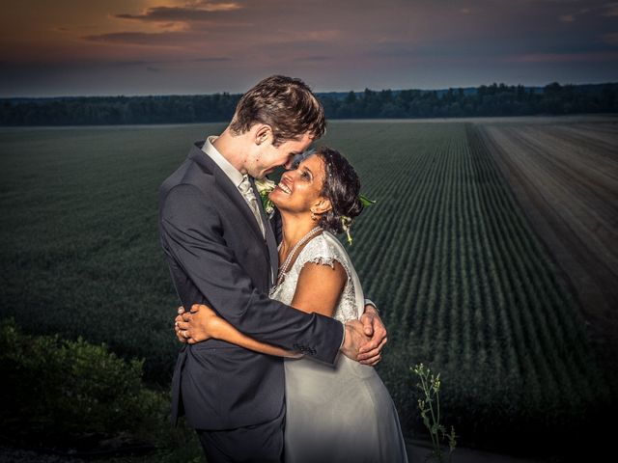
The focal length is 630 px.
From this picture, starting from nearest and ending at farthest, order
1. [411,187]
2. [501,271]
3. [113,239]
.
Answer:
[501,271], [113,239], [411,187]

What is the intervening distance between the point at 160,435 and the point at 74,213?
29.1m

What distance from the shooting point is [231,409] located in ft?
9.07

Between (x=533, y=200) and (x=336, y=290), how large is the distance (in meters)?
32.0

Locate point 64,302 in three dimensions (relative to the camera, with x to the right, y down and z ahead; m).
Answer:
(-6.56, 1.90, 16.94)

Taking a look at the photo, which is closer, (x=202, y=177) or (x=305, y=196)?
(x=202, y=177)

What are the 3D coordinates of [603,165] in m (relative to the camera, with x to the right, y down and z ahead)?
(21.58, -4.84, 46.22)

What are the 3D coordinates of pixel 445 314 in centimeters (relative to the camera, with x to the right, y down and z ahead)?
(335, 205, 1551)

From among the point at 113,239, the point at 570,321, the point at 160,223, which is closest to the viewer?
the point at 160,223

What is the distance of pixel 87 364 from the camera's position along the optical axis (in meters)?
9.20

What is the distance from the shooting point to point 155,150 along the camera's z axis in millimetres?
74250

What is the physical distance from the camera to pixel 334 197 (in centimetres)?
321

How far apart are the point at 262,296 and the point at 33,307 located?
15.7m

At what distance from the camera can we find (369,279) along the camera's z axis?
1886 cm

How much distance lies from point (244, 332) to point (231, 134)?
92cm

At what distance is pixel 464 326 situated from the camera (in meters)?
14.7

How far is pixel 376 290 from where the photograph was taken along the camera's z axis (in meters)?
17.6

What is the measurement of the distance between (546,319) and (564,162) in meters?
37.6

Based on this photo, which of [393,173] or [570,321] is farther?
[393,173]

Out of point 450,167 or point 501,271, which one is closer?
point 501,271

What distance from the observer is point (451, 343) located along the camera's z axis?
13.4 meters

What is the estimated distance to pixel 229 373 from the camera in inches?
109

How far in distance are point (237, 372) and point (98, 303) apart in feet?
50.4
